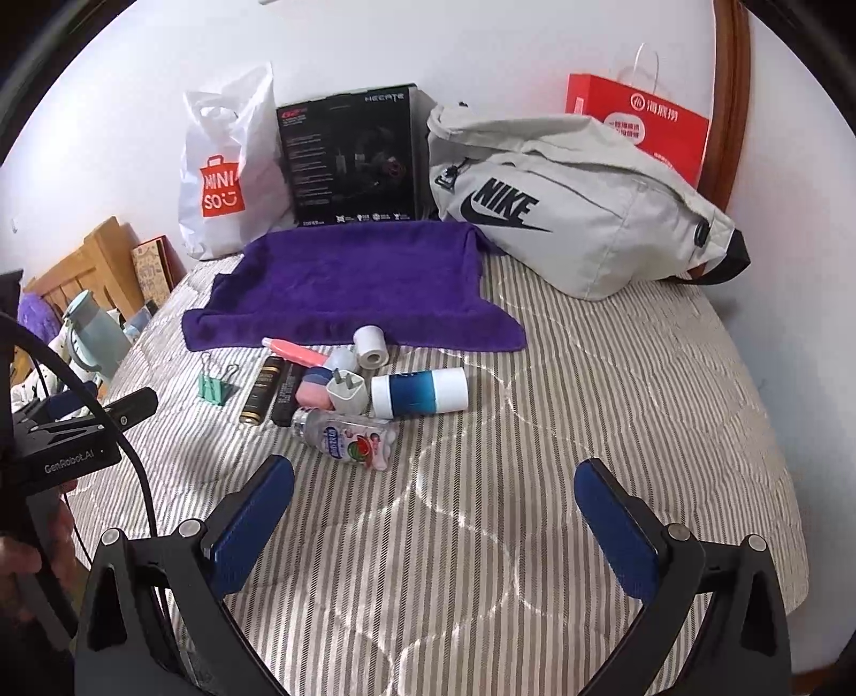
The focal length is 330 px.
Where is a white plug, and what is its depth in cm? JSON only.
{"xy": [348, 391], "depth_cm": 26.3}
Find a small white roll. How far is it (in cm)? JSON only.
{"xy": [371, 347], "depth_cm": 29.5}
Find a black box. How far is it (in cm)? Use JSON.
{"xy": [351, 156], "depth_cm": 41.8}
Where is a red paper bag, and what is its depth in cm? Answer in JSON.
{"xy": [642, 123], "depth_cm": 31.4}
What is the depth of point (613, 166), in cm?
25.8
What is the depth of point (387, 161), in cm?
42.6
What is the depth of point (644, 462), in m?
0.232
